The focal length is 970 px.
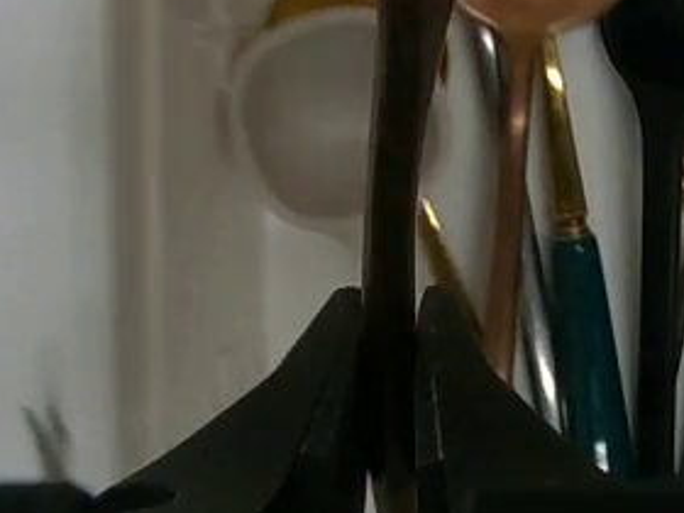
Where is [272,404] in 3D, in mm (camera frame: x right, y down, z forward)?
(-7, 15, 100)

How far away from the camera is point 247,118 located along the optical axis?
0.203 m

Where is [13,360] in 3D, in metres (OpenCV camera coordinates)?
(-0.086, 0.027, 0.264)

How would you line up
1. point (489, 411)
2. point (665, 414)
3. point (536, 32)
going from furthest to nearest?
point (665, 414)
point (536, 32)
point (489, 411)

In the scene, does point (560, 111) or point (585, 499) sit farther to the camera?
point (560, 111)

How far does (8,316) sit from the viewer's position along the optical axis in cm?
26.1

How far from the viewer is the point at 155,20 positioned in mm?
157

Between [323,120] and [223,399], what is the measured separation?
0.376 feet

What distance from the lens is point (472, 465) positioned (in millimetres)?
76

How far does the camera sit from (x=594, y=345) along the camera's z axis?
0.736 ft

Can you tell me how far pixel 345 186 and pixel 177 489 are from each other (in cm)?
13.7

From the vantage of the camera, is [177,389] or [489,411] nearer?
[489,411]

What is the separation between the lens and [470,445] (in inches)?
3.20

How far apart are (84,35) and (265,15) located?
8.1cm

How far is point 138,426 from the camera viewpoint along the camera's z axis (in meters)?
0.167

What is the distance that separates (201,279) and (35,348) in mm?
90

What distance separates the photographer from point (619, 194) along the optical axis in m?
0.227

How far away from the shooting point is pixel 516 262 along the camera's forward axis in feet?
0.715

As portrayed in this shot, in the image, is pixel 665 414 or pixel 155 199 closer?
pixel 155 199

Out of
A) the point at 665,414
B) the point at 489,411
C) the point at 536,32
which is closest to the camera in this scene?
the point at 489,411

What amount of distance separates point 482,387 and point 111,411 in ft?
0.258

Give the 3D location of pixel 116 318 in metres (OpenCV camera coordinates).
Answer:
(-0.035, 0.010, 0.157)

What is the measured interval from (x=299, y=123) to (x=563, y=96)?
61 millimetres
